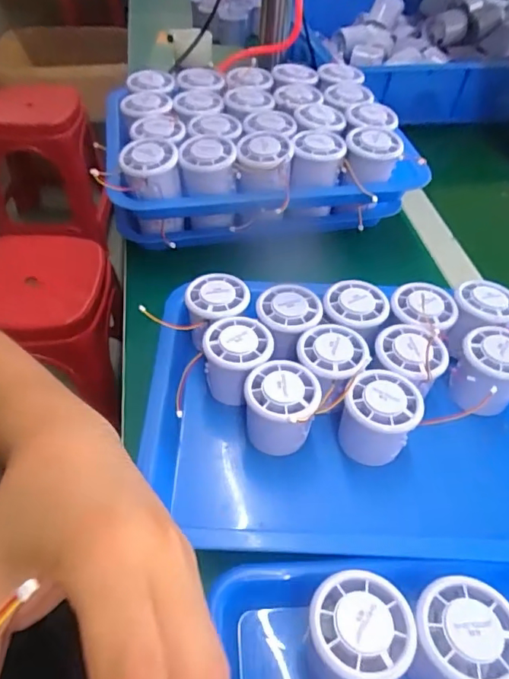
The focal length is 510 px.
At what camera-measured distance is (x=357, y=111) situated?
0.568 metres

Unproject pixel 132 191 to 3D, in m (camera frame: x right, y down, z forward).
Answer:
(-0.116, -0.140, 0.488)

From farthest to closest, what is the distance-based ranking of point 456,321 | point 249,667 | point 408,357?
point 456,321 > point 408,357 > point 249,667

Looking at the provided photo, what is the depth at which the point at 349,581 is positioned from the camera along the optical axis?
29.2 centimetres

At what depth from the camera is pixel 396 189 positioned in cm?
53.5

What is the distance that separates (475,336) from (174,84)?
0.436 meters

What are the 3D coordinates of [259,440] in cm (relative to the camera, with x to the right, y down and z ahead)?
(0.4, 8.1, 41.0)

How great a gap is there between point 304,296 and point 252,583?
238mm

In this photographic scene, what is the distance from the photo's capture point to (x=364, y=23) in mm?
978

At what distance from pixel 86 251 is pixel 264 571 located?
86.5 centimetres

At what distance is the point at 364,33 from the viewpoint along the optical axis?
95.7 cm

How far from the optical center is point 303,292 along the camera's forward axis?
0.453m

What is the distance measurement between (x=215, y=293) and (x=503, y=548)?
286 millimetres

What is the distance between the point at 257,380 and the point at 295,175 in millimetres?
231

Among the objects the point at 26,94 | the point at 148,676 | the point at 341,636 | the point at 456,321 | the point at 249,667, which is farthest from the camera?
the point at 26,94

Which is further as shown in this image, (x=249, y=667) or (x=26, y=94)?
(x=26, y=94)

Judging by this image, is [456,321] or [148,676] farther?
[456,321]

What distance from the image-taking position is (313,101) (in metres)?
0.585

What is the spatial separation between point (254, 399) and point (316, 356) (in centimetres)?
6.5

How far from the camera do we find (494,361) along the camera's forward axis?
1.349 ft

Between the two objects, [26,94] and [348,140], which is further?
[26,94]

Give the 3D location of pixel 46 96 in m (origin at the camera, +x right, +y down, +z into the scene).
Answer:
(-0.642, -0.747, 1.583)

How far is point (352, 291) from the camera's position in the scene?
0.457 meters
